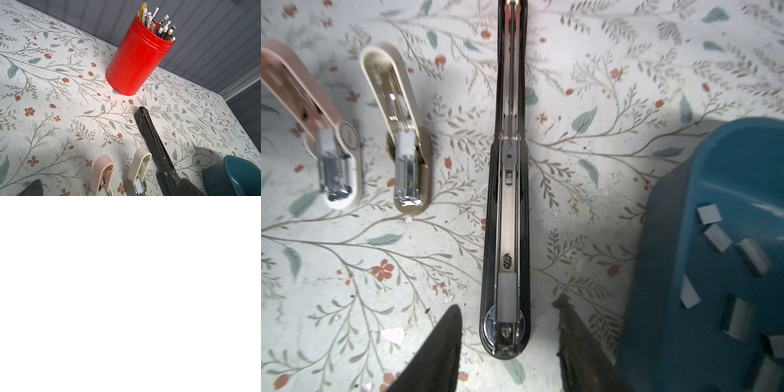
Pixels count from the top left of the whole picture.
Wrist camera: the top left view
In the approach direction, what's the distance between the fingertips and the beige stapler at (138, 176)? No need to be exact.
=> approx. 9 centimetres
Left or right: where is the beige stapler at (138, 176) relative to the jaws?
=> right
